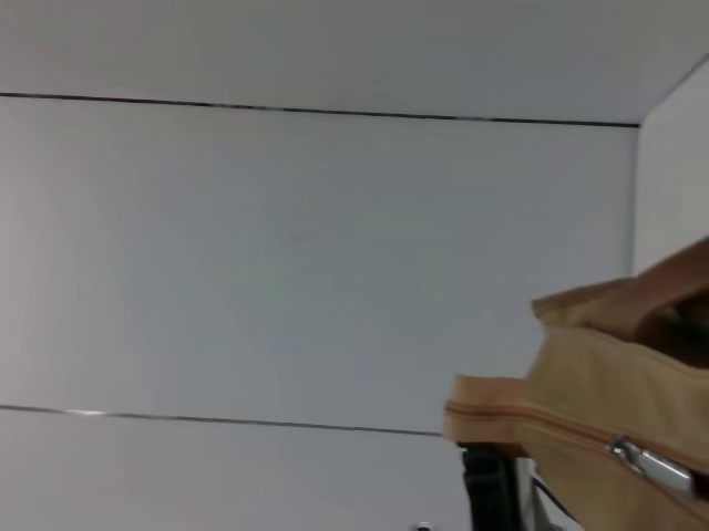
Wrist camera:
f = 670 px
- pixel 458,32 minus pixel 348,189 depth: -0.19 m.
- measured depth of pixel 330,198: 0.85 m.
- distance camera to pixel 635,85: 0.74 m.
